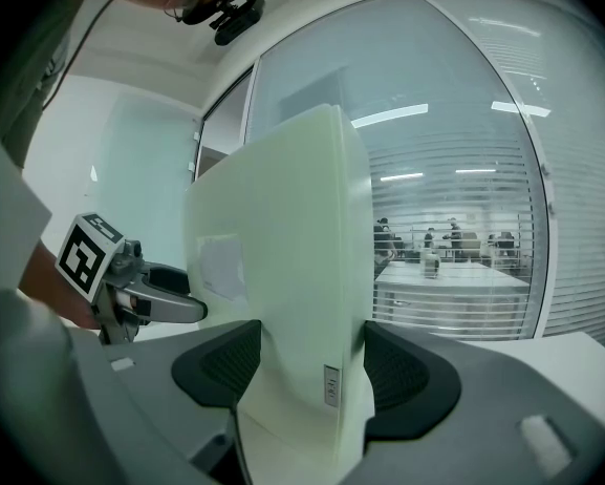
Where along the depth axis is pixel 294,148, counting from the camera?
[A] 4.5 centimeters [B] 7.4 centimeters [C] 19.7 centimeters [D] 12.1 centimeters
B
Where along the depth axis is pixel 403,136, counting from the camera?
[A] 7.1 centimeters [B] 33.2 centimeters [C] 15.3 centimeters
B
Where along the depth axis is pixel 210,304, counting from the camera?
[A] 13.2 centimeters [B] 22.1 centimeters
A
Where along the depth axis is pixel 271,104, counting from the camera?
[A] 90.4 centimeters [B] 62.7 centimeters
B
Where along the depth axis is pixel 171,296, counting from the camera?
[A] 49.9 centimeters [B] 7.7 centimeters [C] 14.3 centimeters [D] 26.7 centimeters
C
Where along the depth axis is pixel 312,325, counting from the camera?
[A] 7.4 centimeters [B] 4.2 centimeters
A
